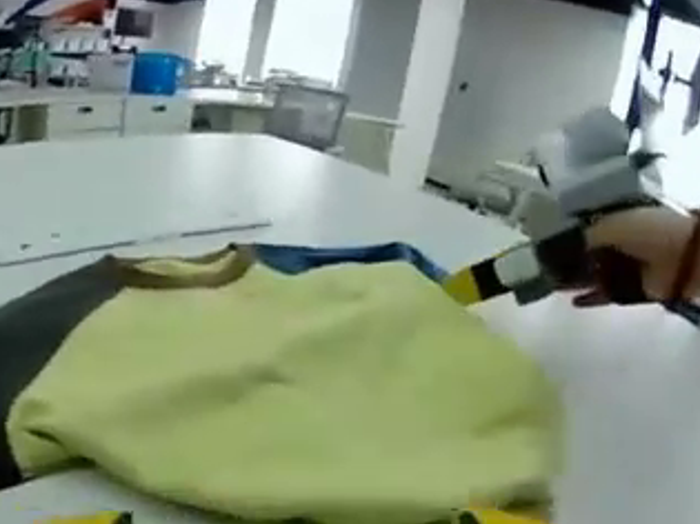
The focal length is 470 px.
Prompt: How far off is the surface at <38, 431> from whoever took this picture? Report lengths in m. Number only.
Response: 0.163

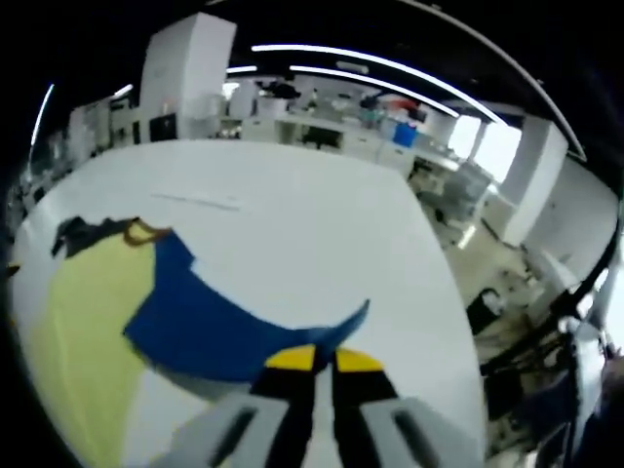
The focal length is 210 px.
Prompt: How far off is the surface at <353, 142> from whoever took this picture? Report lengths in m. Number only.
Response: 1.974

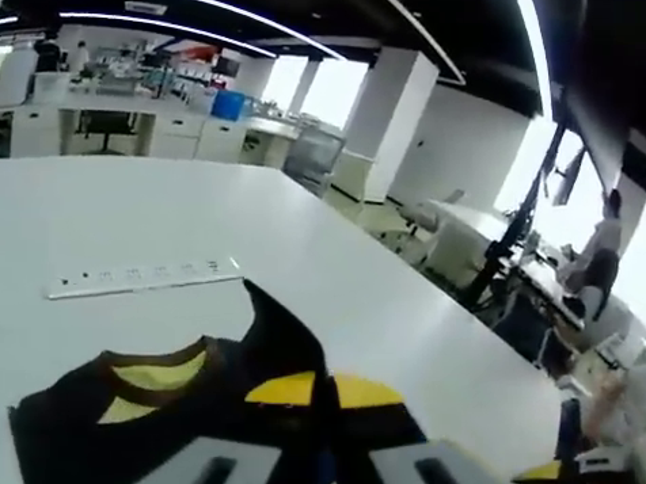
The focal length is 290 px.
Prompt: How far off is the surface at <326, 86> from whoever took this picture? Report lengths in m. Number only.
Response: 5.708

